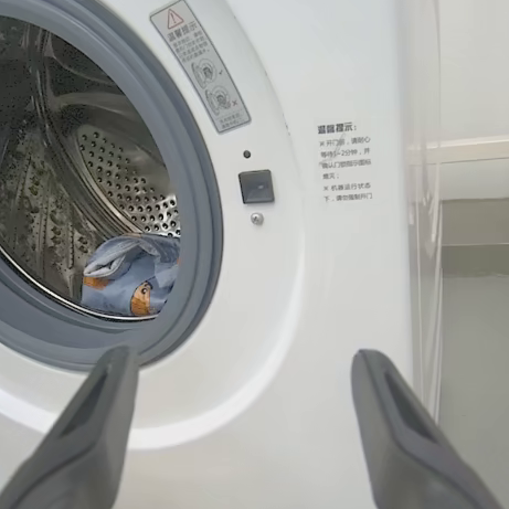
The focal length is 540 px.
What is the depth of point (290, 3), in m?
0.28
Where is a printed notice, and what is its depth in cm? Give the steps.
Position in the image: (345, 142)
Edge pixels: (341, 122), (350, 202)
Size in the image = sqrt((350 - 341)**2 + (202 - 122)**2) = 81 px
Physical size ~ 4.6 cm
Depth = focal length * physical size / size in the image = 540 * 4.6 / 81 = 30.7 cm
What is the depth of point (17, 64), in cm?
63.7
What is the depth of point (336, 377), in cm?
38.2
